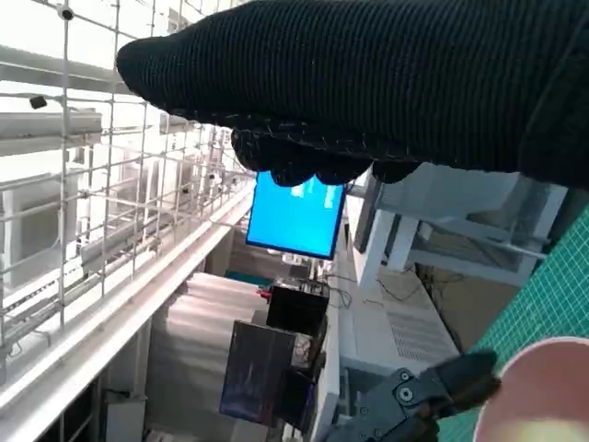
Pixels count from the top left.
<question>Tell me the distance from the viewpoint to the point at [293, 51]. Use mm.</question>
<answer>64</answer>
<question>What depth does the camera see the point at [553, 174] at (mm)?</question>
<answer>55</answer>
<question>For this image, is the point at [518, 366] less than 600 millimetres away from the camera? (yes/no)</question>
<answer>yes</answer>
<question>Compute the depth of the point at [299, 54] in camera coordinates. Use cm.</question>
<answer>6.4</answer>
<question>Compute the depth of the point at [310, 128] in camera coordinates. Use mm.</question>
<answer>69</answer>
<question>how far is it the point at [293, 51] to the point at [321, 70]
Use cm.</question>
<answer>0.6</answer>
